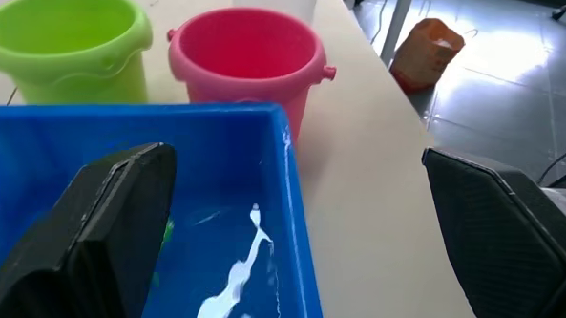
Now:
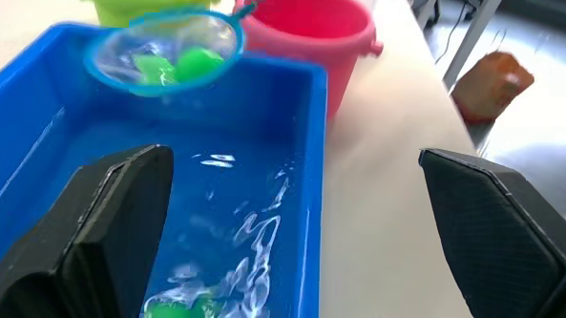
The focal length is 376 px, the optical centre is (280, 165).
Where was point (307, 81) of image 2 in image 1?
[266, 122]
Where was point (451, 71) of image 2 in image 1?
[388, 47]
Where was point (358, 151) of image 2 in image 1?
[327, 173]
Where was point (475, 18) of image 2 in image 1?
out of view
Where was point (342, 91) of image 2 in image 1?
[300, 116]
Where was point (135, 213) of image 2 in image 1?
on the gripper
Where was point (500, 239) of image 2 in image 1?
on the gripper
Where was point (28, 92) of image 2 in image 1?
out of view
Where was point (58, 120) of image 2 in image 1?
out of view
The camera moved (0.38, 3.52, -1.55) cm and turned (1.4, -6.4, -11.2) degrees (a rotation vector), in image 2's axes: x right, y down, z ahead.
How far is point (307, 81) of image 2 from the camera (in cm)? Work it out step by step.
Same point in image 1: (266, 122)
Lens distortion: small
Without the rotation = (266, 122) rotated by (-1.4, 6.4, 11.2) degrees = (316, 133)
Parallax in y = 133 − 81 = 52 px
Pixels from centre = 133 − 165 = -32 px
Depth = (focal length × move down − pixels from centre × move ahead) / parallax = (376 × 3.52 − (-32) × (-1.55)) / 52 = (1323.52 − 49.6) / 52 = 1273.92 / 52 = 24.5 cm
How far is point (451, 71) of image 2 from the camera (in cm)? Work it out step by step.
Same point in image 1: (388, 47)
Lens distortion: small
Without the rotation = (388, 47) rotated by (-1.4, 6.4, 11.2) degrees = (455, 80)
Parallax in y = 80 − 71 = 9 px, too small to triangulate
Estimated depth ≈ 128.8 cm
